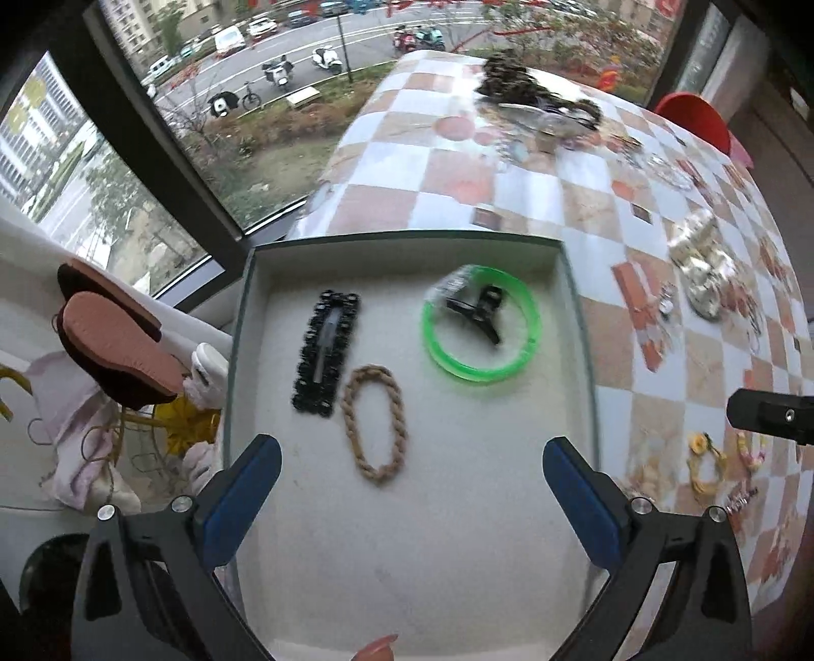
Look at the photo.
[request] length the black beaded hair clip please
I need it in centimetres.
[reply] 7.9
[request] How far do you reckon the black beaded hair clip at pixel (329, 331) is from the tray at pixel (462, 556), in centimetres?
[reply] 16.4
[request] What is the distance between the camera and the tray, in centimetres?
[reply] 15.8
